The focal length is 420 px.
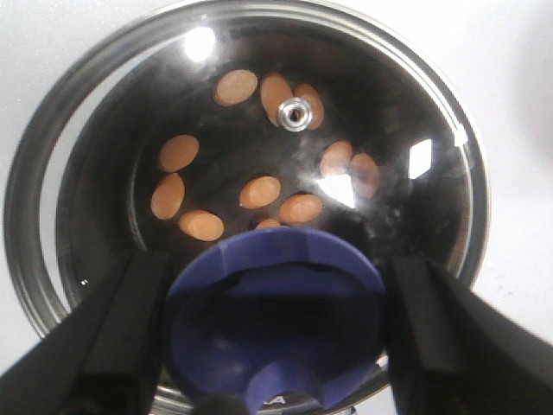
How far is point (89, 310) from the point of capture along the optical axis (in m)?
0.084

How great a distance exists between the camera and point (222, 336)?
104mm

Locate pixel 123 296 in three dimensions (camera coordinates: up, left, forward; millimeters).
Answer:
(-23, 32, 89)

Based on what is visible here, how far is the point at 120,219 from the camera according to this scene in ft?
0.764

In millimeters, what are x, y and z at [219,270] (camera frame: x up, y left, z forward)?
(-19, 13, 98)

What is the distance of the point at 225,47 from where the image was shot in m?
0.224

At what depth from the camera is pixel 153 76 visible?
0.626 feet

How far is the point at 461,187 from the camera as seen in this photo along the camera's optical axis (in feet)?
0.554

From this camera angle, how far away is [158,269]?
0.325 ft

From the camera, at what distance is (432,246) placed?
0.692 ft

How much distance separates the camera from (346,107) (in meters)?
0.250

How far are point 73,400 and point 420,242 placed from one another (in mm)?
197

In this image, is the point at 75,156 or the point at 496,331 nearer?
the point at 496,331

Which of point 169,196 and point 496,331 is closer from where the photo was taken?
point 496,331

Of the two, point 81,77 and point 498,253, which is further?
point 498,253

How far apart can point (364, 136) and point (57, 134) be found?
0.547ft

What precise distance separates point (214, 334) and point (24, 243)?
98 millimetres

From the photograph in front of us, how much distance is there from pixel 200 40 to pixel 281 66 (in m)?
0.071

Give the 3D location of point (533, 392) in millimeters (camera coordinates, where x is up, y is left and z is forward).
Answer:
(-31, -38, 64)

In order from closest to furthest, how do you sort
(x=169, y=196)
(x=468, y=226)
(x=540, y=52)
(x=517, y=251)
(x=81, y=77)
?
(x=81, y=77)
(x=468, y=226)
(x=169, y=196)
(x=540, y=52)
(x=517, y=251)

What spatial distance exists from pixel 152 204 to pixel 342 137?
0.119m

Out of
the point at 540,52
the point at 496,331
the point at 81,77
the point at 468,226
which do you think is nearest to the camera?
the point at 496,331

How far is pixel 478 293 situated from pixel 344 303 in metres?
0.226
